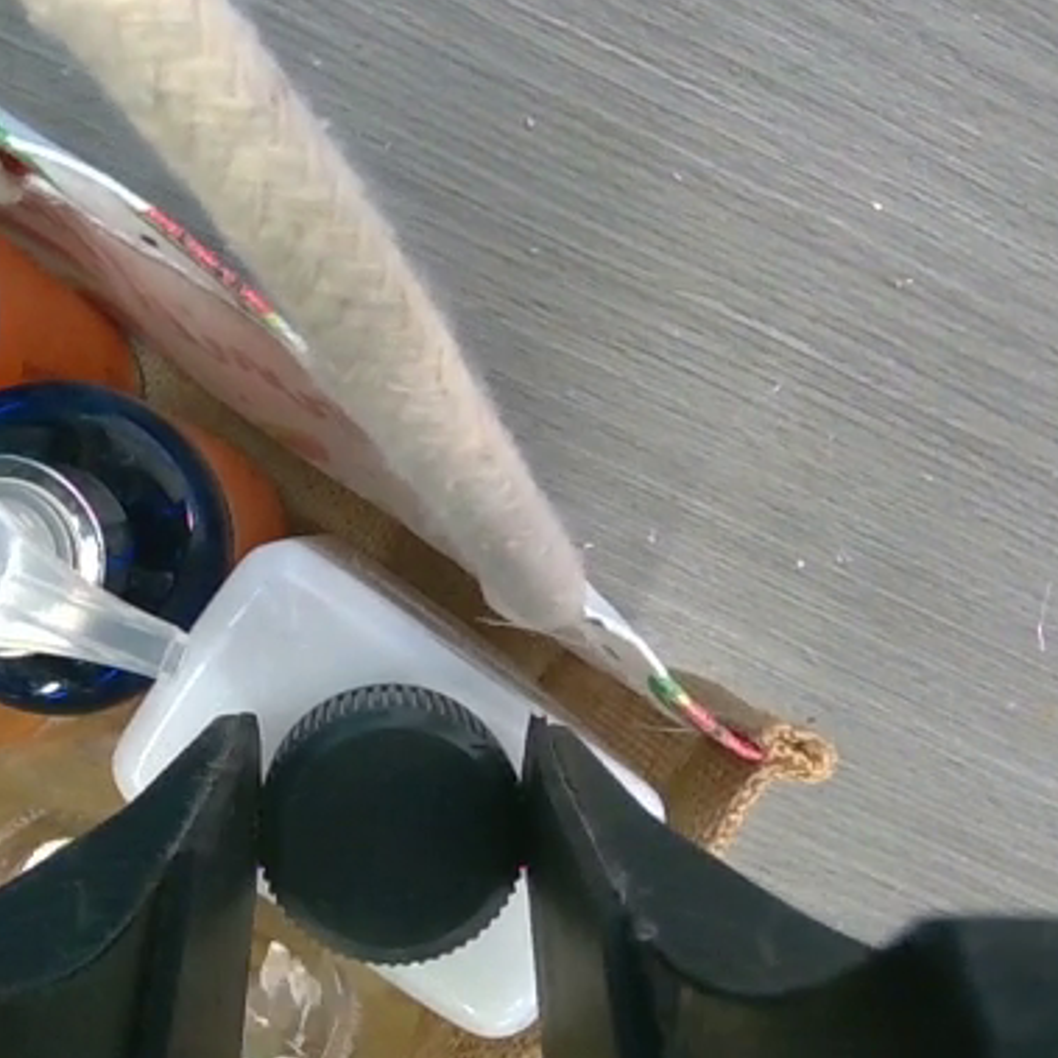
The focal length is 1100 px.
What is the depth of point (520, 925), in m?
0.155
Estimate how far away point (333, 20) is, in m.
0.299
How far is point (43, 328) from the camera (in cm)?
20.8
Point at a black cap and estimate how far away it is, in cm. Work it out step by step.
Position in the image: (389, 852)
Edges: (390, 685), (390, 961)
Apparent size = 961 − 685 = 276 px
Actual size ≈ 3.4 cm
Depth = focal length × actual size / apparent size = 1100 × 3.4 / 276 = 13.6 cm
